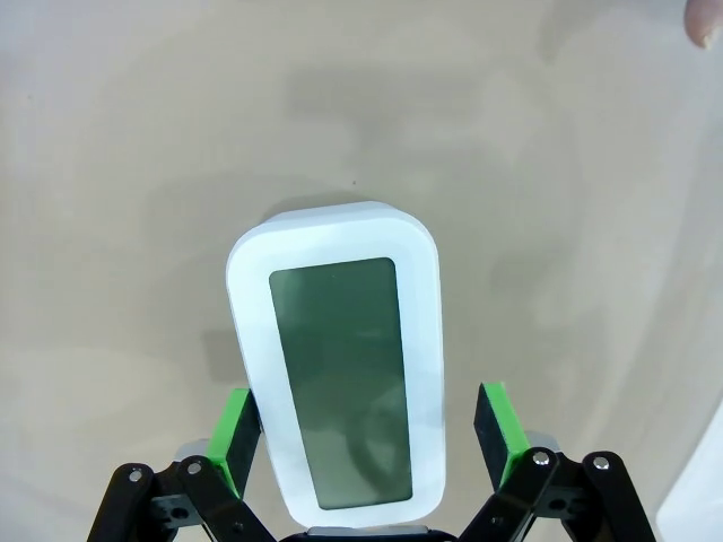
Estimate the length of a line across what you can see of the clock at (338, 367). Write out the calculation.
True span ≈ 6.8 cm
Edges: (247, 378), (442, 355)
Span in pixels = √((442 - 247)² + (378 - 355)²) = 196 px
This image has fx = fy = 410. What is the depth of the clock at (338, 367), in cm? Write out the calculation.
Depth = focal length · true span / span in pixels = 410 · 6.8 / 196 = 14.2 cm
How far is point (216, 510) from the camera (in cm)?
8.0
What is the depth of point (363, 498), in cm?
15.8
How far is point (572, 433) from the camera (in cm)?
21.6
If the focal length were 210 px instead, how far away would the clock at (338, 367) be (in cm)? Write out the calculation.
Depth = focal length · true span / span in pixels = 210 · 6.8 / 196 = 7.3 cm
